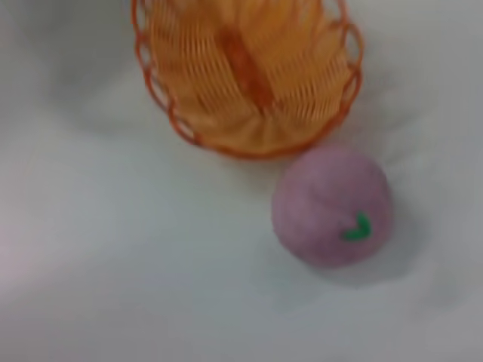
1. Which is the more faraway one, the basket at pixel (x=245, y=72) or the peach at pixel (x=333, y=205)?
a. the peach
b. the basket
b.
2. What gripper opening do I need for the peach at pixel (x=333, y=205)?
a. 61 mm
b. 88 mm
a.
